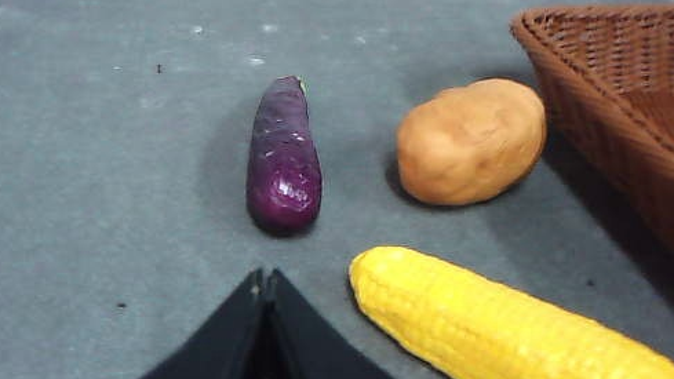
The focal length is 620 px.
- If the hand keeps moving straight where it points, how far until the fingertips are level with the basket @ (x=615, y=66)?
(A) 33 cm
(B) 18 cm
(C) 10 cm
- (A)
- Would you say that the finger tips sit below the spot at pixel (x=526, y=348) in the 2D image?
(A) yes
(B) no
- (B)
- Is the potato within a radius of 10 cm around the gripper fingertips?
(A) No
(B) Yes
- (A)
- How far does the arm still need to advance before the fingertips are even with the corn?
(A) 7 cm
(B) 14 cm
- (A)
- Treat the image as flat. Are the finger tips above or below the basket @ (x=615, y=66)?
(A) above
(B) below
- (B)
